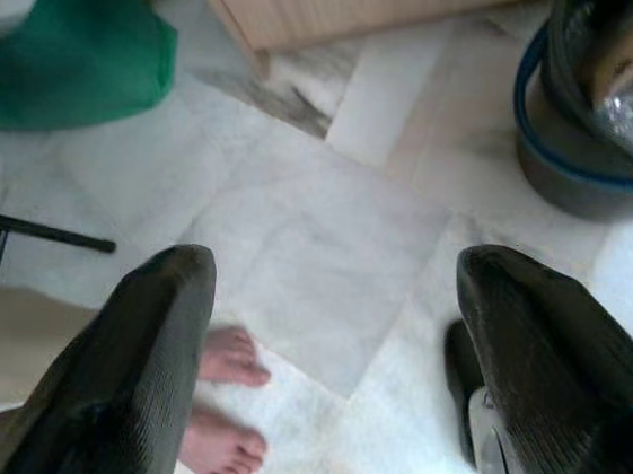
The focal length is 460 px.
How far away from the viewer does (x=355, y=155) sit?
2.397 ft

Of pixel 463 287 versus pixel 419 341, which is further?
pixel 419 341

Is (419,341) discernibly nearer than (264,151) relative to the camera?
Yes

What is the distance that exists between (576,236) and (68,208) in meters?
0.859

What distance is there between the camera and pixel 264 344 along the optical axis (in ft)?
2.275

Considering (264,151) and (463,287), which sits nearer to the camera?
(463,287)

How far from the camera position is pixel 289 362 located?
68.0cm

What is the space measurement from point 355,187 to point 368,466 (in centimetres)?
40.1

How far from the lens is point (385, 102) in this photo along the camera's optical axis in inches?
28.97

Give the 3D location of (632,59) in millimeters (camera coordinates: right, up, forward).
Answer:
(245, 138, 357)

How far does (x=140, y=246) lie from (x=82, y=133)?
27.1cm

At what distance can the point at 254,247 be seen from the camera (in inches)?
28.95

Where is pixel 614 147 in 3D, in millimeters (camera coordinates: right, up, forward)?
(253, 76, 391)

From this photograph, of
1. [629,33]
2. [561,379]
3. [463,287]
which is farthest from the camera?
[629,33]

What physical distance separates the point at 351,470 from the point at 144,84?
715 millimetres

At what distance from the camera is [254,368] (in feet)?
2.216

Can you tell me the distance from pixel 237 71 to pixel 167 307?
81.0cm

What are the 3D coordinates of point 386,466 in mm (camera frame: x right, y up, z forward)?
(95, -311, 629)

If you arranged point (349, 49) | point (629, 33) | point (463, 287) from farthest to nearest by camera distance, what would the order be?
1. point (349, 49)
2. point (629, 33)
3. point (463, 287)

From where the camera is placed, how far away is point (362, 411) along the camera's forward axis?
0.646 meters

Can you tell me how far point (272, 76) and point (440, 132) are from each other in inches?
12.06

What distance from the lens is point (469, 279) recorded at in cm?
9.6

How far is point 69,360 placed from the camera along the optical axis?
0.062 metres
